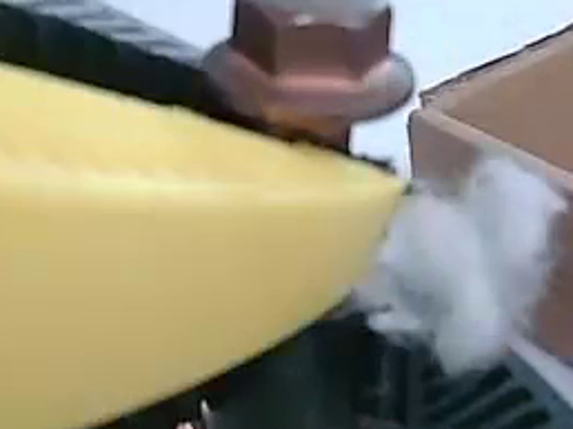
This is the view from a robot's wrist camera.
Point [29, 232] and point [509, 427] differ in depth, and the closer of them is point [29, 232].
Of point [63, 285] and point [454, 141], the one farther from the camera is point [454, 141].
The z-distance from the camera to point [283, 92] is 90 millimetres.
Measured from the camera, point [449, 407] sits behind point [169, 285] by 31 millimetres.
